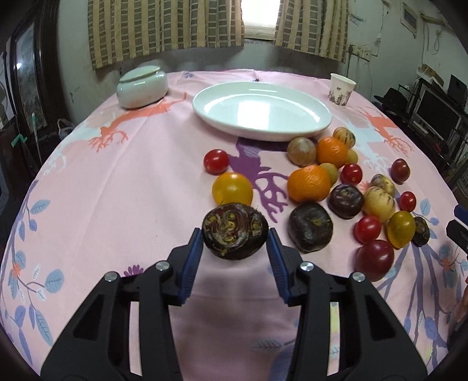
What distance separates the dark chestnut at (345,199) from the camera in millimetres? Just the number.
165
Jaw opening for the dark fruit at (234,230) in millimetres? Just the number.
42
